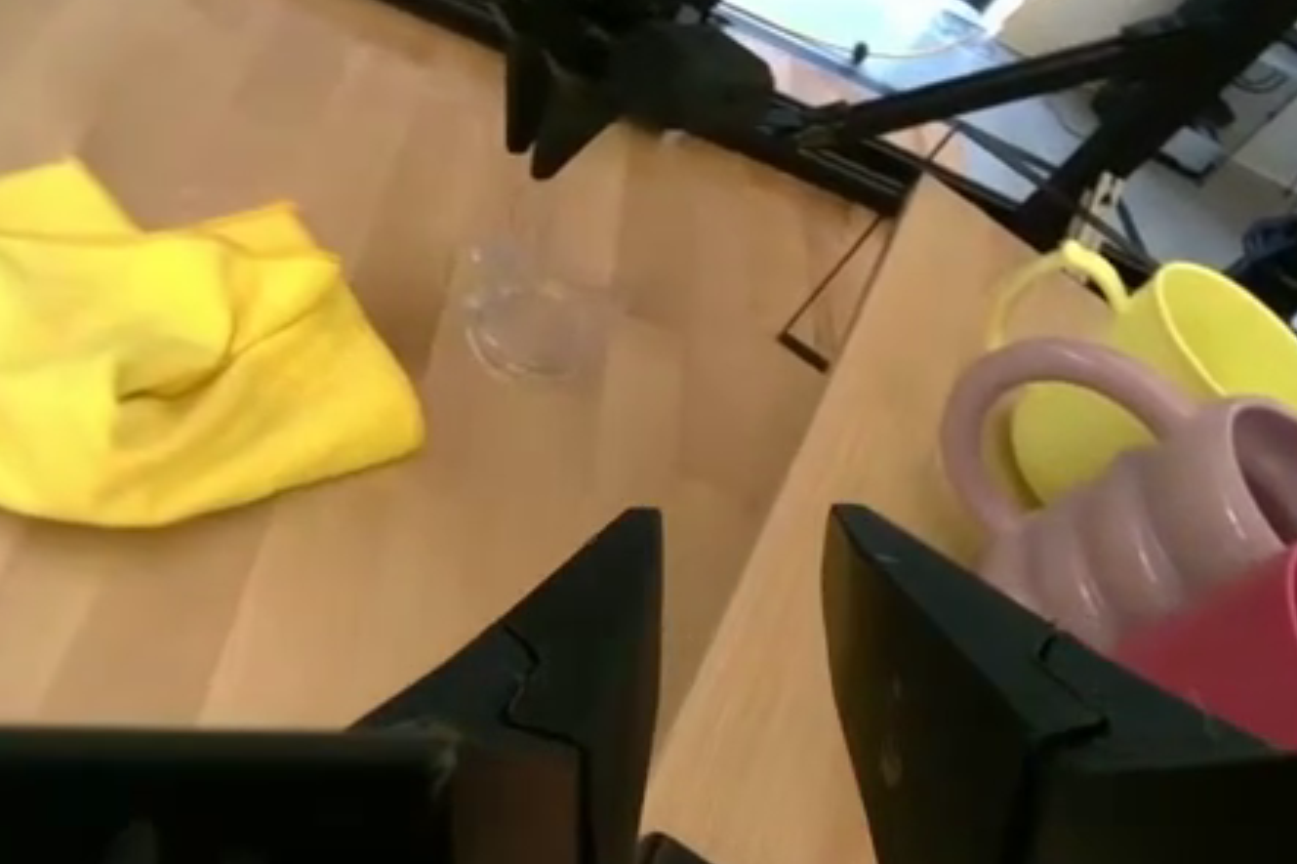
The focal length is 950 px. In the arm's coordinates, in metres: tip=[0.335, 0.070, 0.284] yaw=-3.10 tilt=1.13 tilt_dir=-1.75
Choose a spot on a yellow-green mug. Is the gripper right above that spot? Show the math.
Yellow-green mug: pixel (1225, 338)
Going straight down, the gripper lands: below the picture
Gap right in the picture ≈ 0.264 m
Gap up in the picture ≈ 0.198 m
Picture right, in the arm's axes = (cos(yaw), sin(yaw)) = (cos(-3.10), sin(-3.10)) = (-0.999, -0.042)
Picture up, in the arm's axes = (-sin(yaw), cos(yaw)) = (0.042, -0.999)
Move = gap right × picture right + gap up × picture up = 0.264 × (-0.999, -0.042) + 0.198 × (0.042, -0.999) = (-0.255, -0.209) m
Target = tip + move = (0.335, 0.070) + (-0.255, -0.209) = (0.080, -0.139) m
Distance to move = √((-0.255)² + (-0.209)²) = 0.330 m
Lined up (within 0.02 m)? 0.330 ≥ 0.02, so no
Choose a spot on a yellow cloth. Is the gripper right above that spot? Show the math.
Yellow cloth: pixel (121, 373)
Going straight down, the gripper lands: below the picture
Gap right in the picture ≈ -0.119 m
Gap up in the picture ≈ 0.171 m
Picture right, in the arm's axes = (cos(yaw), sin(yaw)) = (cos(-3.10), sin(-3.10)) = (-0.999, -0.042)
Picture up, in the arm's axes = (-sin(yaw), cos(yaw)) = (0.042, -0.999)
Move = gap right × picture right + gap up × picture up = -0.119 × (-0.999, -0.042) + 0.171 × (0.042, -0.999) = (0.126, -0.166) m
Target = tip + move = (0.335, 0.070) + (0.126, -0.166) = (0.461, -0.096) m
Distance to move = √(0.126² + (-0.166)²) = 0.208 m
Lined up (within 0.02 m)? 0.208 ≥ 0.02, so no
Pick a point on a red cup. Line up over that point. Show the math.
Red cup: pixel (1251, 657)
Going straight down, the gripper lands: below the picture
Gap right in the picture ≈ 0.134 m
Gap up in the picture ≈ 0.025 m
Picture right, in the arm's axes = (cos(yaw), sin(yaw)) = (cos(-3.10), sin(-3.10)) = (-0.999, -0.042)
Picture up, in the arm's axes = (-sin(yaw), cos(yaw)) = (0.042, -0.999)
Move = gap right × picture right + gap up × picture up = 0.134 × (-0.999, -0.042) + 0.025 × (0.042, -0.999) = (-0.133, -0.031) m
Target = tip + move = (0.335, 0.070) + (-0.133, -0.031) = (0.202, 0.039) m
Distance to move = √((-0.133)² + (-0.031)²) = 0.137 m
Already lined up (within 0.02 m)? 0.137 ≥ 0.02, so no
